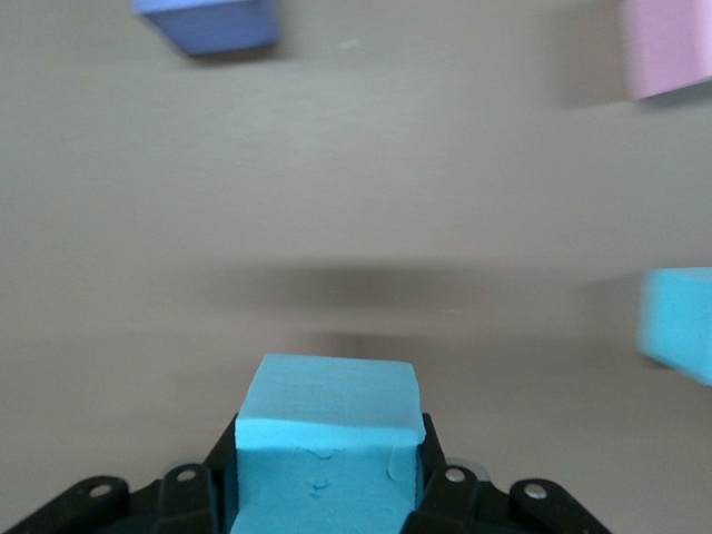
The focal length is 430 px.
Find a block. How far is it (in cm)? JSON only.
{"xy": [329, 431], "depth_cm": 13.2}
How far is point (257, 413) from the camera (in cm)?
13.4
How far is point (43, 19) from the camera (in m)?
0.246
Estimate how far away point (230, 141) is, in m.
0.262
